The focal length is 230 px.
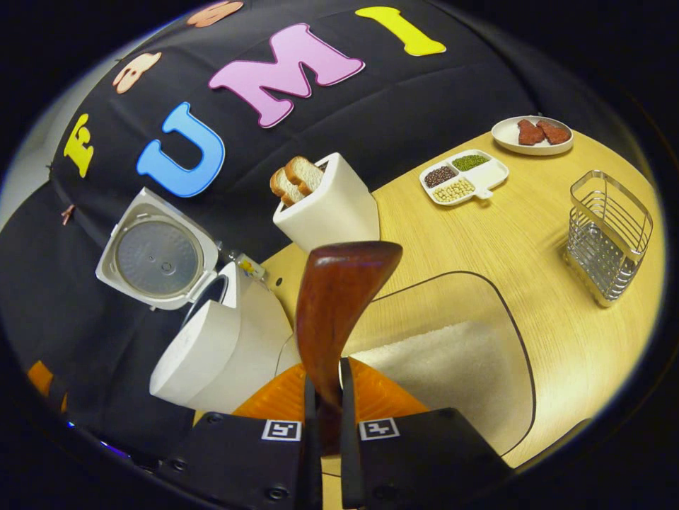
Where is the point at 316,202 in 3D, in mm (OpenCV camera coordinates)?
(-32, -83, 309)

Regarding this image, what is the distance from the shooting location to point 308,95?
42.9 cm

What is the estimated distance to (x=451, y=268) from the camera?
10.86 inches

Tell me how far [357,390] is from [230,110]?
0.691 m

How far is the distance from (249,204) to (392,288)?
0.530 metres

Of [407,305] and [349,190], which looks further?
[349,190]

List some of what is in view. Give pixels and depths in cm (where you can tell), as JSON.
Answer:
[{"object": "wooden spoon", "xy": [336, 304], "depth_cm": 7.8}, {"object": "wire chopstick holder", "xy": [609, 234]}, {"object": "table", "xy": [510, 212], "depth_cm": 25.2}]

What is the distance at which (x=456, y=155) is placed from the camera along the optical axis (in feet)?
1.282

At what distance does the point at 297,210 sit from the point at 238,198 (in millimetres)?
413

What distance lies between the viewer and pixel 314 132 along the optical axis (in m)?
0.505

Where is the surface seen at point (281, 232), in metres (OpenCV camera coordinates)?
(-0.190, -0.083, 0.720)

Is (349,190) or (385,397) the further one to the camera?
(349,190)

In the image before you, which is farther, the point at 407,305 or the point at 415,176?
the point at 415,176

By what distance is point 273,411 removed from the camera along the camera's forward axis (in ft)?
0.238

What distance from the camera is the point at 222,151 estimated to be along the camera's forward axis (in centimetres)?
51.6

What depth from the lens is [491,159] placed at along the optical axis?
12.52 inches

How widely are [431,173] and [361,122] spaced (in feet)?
0.792

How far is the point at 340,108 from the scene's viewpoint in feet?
1.498
